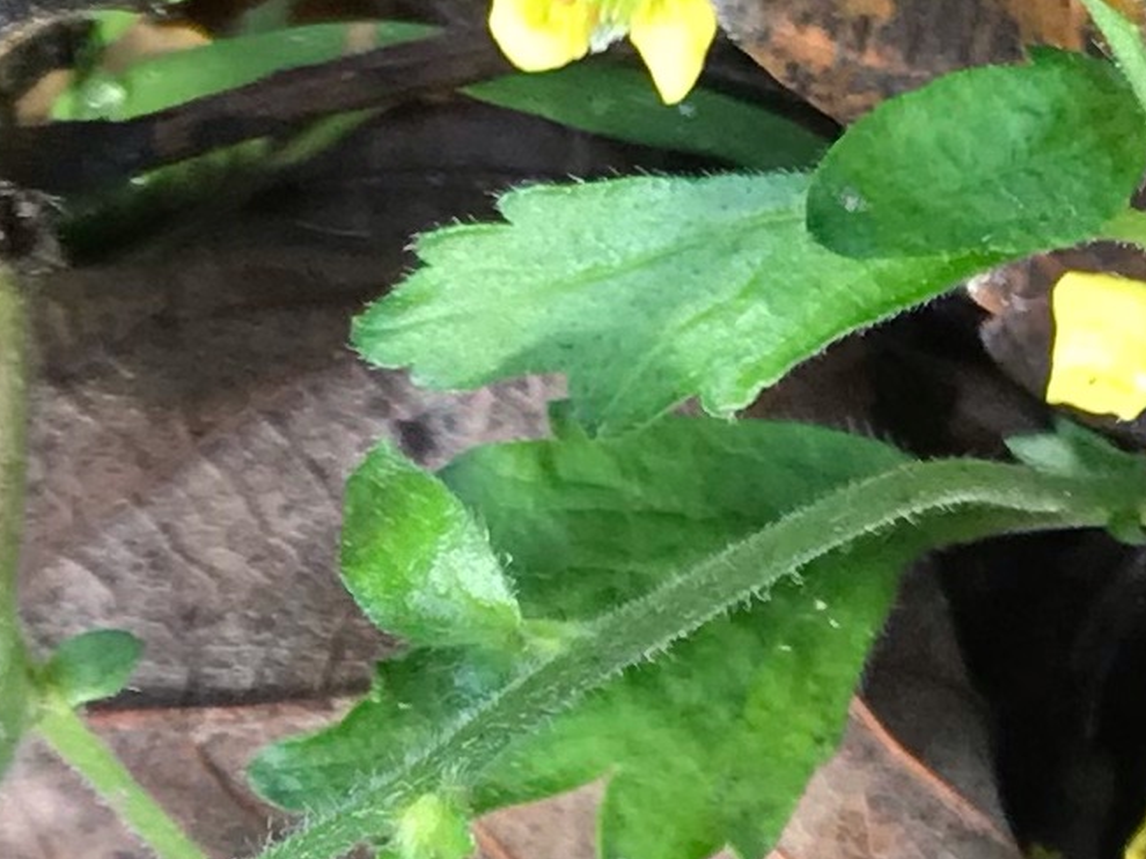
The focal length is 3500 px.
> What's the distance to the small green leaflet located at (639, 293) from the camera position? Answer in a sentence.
The small green leaflet located at (639, 293) sits about 142 mm away.
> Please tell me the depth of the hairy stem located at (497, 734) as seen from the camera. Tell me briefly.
Maybe 134 mm.
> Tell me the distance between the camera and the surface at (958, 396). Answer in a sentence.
The surface at (958, 396) sits about 166 mm away.
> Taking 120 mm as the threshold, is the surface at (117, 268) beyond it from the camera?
Yes.
